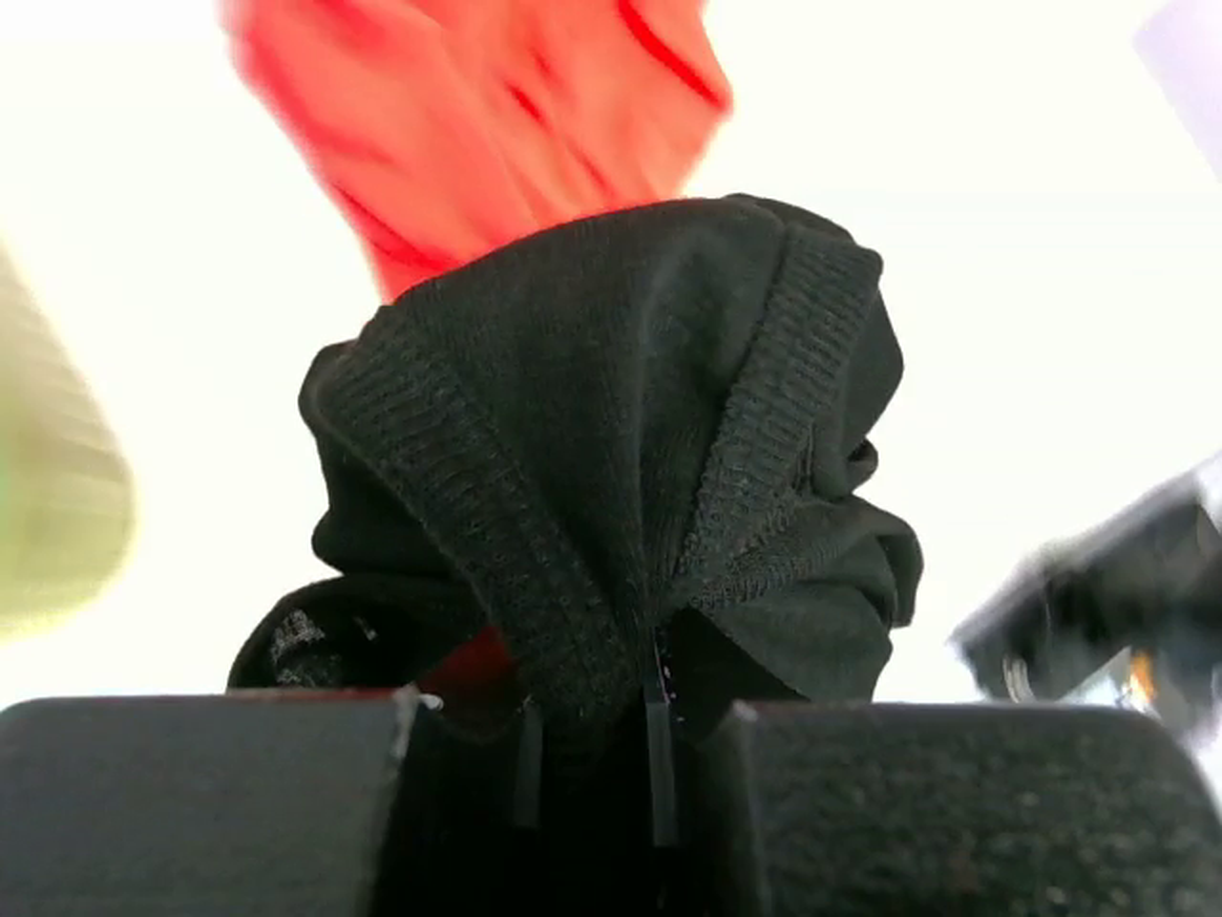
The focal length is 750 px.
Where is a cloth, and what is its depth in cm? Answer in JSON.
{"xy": [464, 125], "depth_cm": 39.5}
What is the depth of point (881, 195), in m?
0.507
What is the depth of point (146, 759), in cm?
3.2
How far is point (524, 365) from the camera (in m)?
0.083
